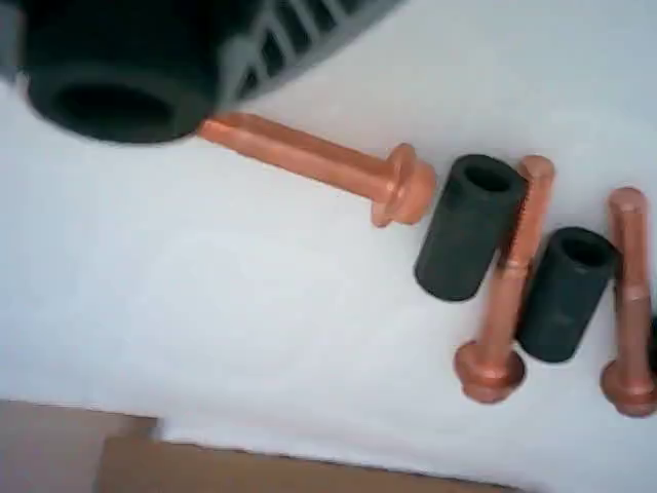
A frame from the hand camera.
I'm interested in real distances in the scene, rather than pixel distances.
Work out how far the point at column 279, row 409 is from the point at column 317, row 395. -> Somewhere around 0.7 in.
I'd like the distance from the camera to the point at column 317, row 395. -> The point at column 317, row 395 sits about 7.8 in away.
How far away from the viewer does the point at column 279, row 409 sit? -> It's 7.6 in away.
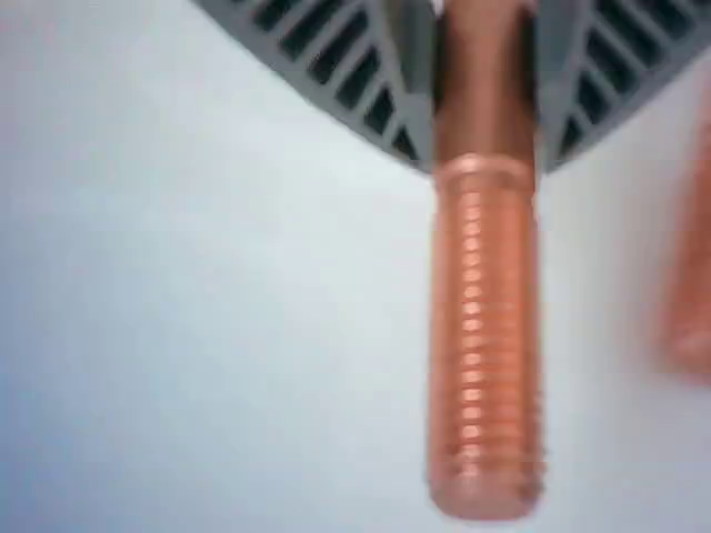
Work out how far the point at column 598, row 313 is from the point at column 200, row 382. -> Somewhere around 5.5 in.
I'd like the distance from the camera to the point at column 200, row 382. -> The point at column 200, row 382 sits about 7.0 in away.
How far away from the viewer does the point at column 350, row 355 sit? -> It's 6.8 in away.
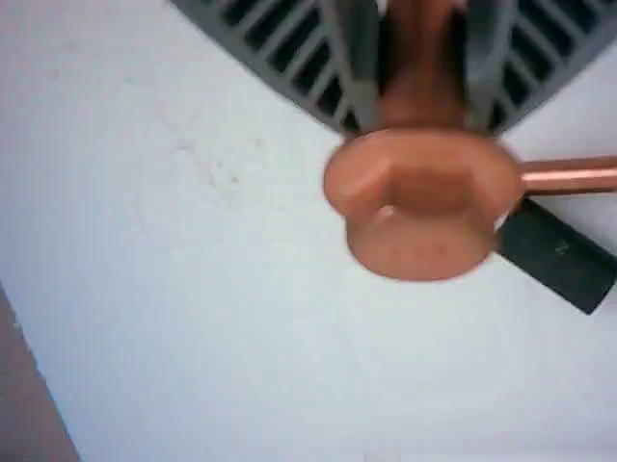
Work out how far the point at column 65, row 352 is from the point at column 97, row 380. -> Somewhere around 0.9 in.
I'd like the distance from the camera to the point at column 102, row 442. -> The point at column 102, row 442 sits about 8.7 in away.
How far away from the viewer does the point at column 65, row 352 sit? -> It's 9.1 in away.
